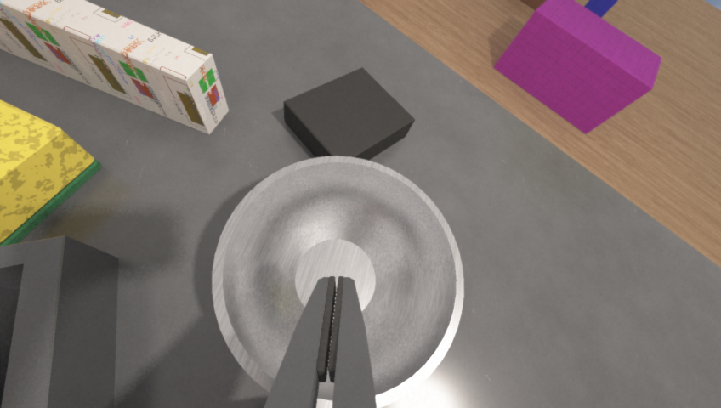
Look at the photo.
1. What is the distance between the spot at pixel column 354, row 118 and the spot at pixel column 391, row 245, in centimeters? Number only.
9.3
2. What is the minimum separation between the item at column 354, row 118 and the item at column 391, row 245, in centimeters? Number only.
1.4
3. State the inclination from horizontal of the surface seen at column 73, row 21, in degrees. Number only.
0
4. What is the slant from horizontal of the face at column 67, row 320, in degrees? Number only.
90
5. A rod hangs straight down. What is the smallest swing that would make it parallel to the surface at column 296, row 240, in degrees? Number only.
57
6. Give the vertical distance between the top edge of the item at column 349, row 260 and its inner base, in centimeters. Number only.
4.4
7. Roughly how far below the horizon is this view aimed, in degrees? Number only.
62
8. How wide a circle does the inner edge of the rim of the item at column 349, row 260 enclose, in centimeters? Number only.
10.7
